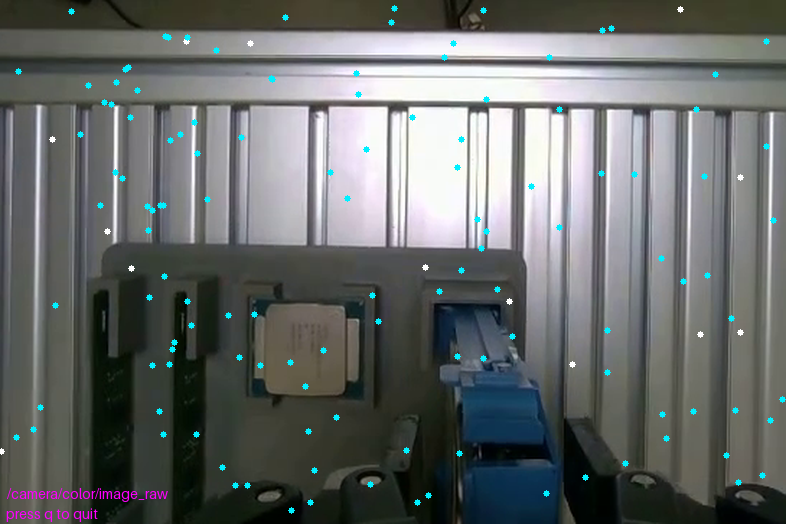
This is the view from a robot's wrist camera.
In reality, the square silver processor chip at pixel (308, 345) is 38 mm wide.
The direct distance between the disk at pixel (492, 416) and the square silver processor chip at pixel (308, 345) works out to 161 mm.
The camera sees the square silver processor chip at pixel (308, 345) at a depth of 260 mm.
